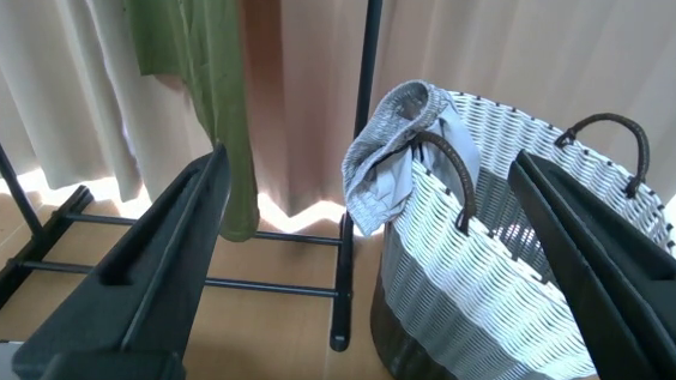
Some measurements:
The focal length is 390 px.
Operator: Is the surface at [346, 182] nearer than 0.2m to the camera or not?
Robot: No
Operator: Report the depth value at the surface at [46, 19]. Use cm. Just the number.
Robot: 75.3
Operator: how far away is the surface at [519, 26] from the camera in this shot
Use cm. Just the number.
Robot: 73.7
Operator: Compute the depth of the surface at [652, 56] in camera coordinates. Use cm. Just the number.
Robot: 76.7
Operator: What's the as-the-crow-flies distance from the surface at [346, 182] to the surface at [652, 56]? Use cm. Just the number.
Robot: 72.1
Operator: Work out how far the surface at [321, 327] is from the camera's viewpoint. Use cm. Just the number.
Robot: 80.7
